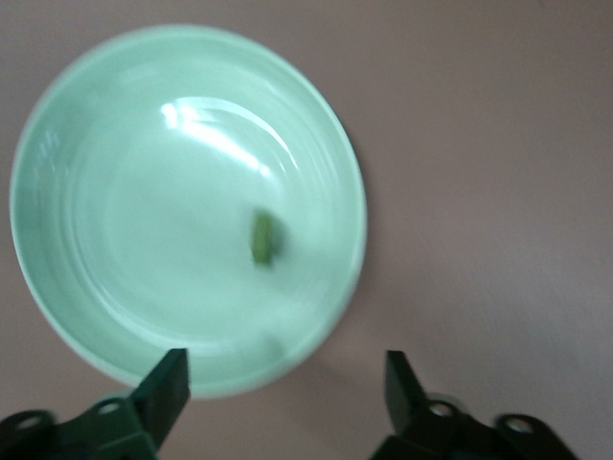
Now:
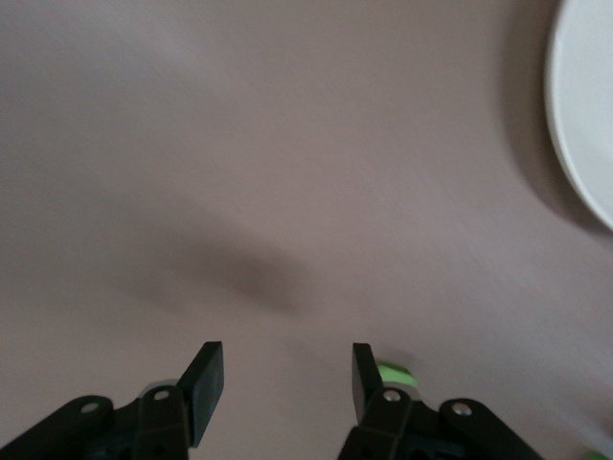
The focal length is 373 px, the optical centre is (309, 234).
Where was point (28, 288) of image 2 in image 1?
out of view
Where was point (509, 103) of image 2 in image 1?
out of view
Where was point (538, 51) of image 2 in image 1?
out of view
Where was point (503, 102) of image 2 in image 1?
out of view
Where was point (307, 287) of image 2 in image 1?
out of view
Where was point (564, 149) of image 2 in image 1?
out of view
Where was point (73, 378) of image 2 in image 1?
out of view
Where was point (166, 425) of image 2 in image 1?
on the gripper
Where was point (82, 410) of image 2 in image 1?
on the gripper
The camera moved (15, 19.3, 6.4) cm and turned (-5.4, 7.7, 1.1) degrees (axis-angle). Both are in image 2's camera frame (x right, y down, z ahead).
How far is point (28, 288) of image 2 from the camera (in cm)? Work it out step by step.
Same point in image 1: out of view, so can't triangulate
Depth ≈ 20.3 cm
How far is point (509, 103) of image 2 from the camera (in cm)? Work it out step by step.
Same point in image 1: out of view, so can't triangulate
Depth ≈ 20.2 cm
